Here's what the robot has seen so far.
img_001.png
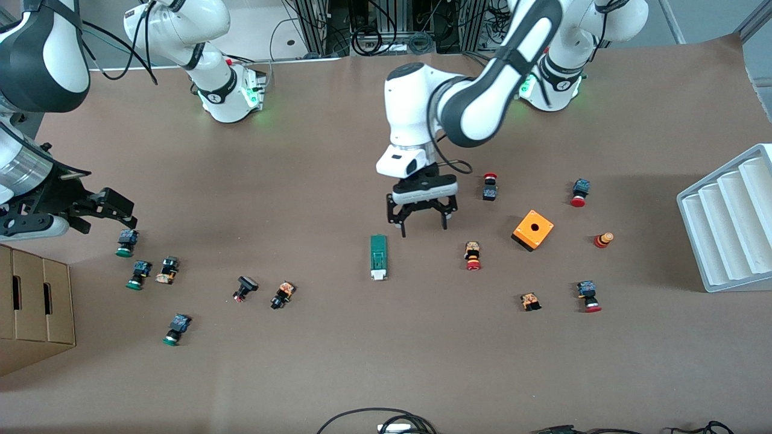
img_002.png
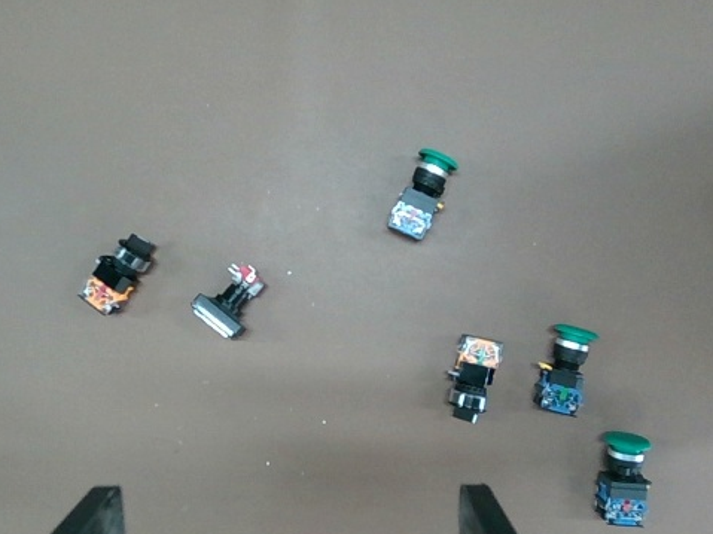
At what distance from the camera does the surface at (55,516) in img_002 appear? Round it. About 54 centimeters.
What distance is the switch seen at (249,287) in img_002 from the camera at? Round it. About 53 centimeters.
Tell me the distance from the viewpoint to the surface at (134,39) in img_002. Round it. About 56 centimeters.
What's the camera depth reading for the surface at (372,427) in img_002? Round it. About 54 centimeters.
